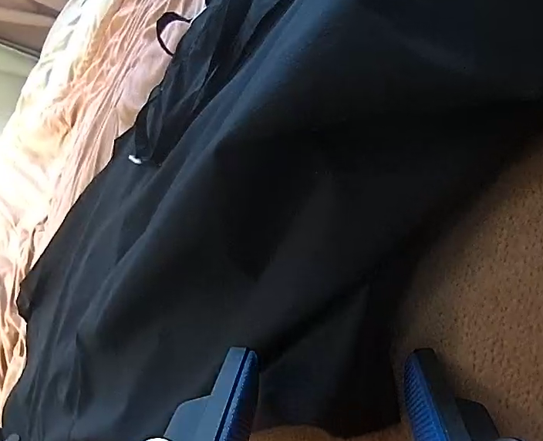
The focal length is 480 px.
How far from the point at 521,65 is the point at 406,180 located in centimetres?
4.0

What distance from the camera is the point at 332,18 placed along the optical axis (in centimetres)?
10.7

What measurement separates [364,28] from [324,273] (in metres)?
0.062

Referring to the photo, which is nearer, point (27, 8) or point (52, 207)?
point (52, 207)

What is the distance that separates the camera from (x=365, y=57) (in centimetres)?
10.4

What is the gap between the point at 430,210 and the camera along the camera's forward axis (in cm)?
11.5

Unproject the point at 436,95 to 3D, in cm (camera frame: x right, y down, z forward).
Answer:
(3.7, -2.9, 10.3)

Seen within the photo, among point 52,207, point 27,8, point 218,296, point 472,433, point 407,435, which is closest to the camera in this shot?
point 472,433

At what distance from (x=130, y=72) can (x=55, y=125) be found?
470mm

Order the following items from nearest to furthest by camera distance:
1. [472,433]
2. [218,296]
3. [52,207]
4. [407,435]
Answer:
[472,433]
[407,435]
[218,296]
[52,207]

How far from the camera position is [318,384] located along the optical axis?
0.124m

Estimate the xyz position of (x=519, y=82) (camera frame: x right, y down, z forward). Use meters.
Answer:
(0.054, -0.032, 0.094)

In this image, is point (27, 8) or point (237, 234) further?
point (27, 8)

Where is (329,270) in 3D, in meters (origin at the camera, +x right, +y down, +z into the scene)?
(0.015, 0.013, 0.124)

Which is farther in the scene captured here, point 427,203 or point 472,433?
point 427,203

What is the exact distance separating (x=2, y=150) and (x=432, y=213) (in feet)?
3.777

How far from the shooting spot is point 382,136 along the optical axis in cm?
11.8

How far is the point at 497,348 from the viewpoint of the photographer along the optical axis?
3.90 inches

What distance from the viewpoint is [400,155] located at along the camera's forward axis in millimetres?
117

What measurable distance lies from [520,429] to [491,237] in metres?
0.047

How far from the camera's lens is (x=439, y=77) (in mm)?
101

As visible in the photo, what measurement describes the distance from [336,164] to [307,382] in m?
0.059

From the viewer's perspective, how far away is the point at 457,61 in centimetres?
9.8
